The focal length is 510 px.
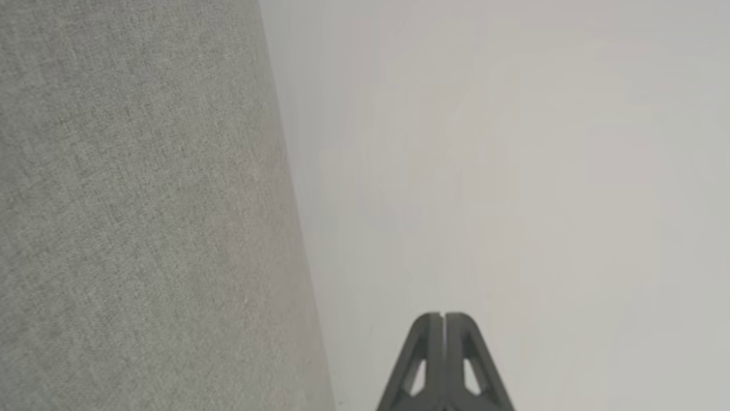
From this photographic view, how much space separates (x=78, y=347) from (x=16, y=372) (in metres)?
0.022

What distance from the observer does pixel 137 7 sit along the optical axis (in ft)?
0.749

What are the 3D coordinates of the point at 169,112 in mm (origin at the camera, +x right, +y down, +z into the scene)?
(-85, -41, 245)

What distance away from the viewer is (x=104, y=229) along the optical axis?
0.199 m

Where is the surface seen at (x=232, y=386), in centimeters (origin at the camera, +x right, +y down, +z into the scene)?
(-7.0, 9.8, 28.0)

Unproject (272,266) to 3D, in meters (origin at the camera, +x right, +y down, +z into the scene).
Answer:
(-0.061, 0.042, 0.353)

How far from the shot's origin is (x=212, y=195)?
0.278 metres

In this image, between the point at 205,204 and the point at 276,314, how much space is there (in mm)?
116

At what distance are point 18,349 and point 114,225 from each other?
54 mm

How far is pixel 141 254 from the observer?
216 mm

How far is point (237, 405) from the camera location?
0.284 m

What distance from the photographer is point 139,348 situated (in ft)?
0.694

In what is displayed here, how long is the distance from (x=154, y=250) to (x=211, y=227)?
48mm

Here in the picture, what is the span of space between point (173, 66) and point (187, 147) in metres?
0.037

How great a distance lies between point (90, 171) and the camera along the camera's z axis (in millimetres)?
195

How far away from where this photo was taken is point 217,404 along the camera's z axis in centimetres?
26.3

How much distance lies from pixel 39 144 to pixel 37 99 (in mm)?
14

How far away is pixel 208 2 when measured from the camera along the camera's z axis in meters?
0.297
